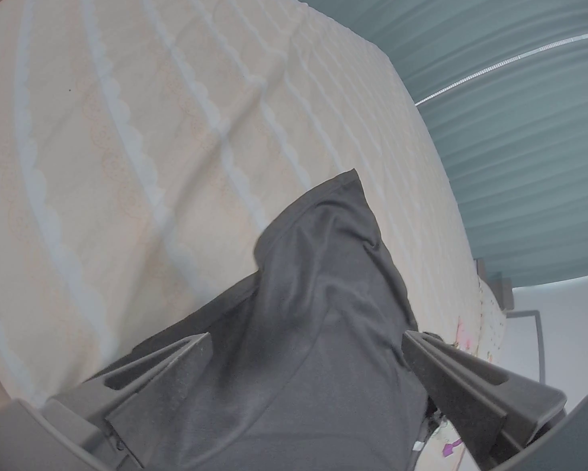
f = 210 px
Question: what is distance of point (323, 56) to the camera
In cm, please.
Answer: 34 cm

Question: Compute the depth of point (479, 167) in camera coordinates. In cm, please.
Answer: 105 cm

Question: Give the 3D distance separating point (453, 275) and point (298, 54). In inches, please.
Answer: 31 in

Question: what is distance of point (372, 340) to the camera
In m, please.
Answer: 0.24 m

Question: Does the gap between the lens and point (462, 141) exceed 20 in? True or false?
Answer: true

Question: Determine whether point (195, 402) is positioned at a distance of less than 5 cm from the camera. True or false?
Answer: false

